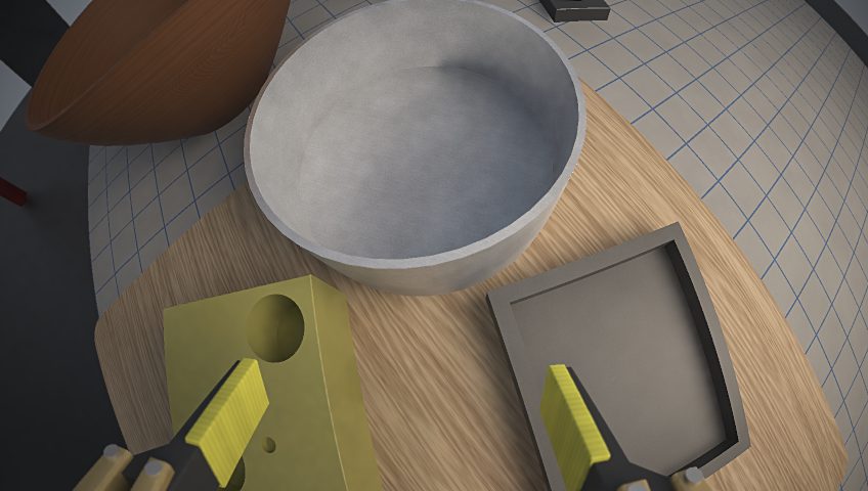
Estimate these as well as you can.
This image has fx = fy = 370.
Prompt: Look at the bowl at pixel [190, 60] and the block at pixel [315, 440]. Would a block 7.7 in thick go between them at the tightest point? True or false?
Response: False

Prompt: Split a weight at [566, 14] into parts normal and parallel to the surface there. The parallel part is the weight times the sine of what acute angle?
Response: 89°

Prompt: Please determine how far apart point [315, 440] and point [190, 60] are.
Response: 7.6 in

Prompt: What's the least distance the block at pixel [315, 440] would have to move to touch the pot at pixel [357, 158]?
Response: 0.3 in

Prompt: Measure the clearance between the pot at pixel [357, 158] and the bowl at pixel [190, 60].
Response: 1.1 in

